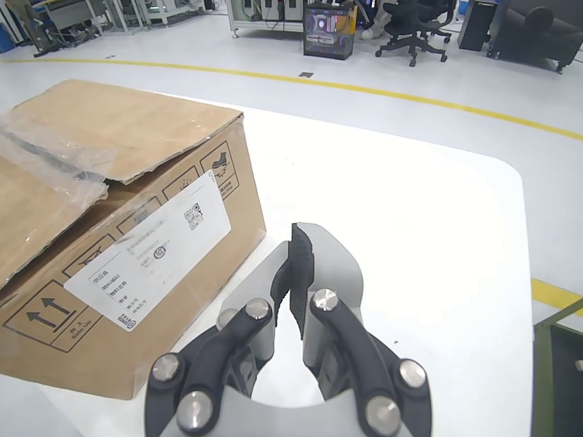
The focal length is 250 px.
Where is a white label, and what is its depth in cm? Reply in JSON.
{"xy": [148, 254], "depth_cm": 18.5}
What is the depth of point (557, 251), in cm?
105.3
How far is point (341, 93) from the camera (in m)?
2.013
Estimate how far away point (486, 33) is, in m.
2.525
